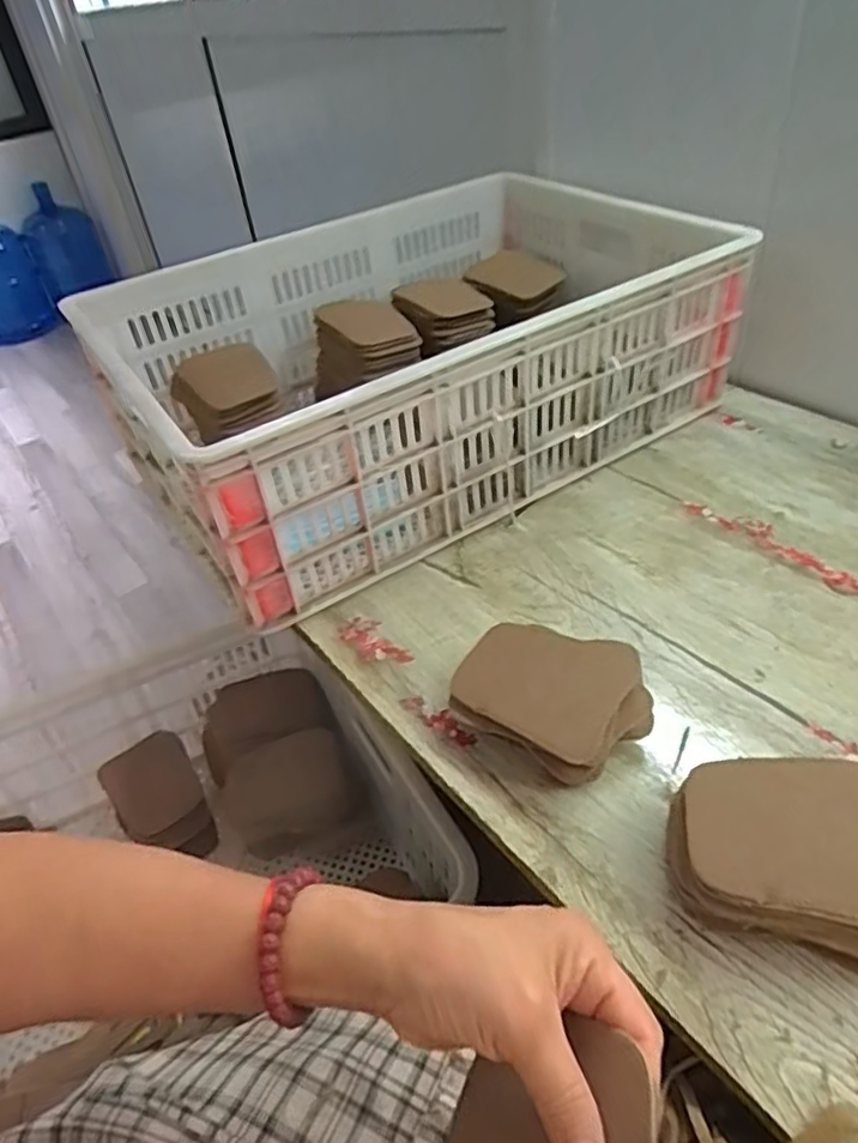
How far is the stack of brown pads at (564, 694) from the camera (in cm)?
50.3
